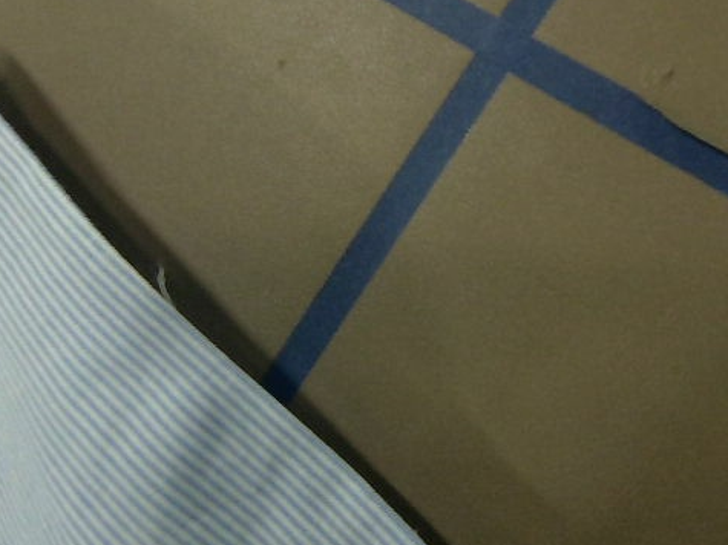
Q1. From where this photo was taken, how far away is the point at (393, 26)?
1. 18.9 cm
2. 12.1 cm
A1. 1.

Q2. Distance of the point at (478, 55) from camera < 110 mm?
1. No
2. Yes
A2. 1.

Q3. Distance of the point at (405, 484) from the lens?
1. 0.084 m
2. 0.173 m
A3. 2.

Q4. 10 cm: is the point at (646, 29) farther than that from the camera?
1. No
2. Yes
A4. 2.

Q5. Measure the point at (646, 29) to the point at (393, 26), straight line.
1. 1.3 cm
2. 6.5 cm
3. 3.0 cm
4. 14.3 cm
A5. 2.

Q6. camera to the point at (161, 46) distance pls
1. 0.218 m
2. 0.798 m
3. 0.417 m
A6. 1.

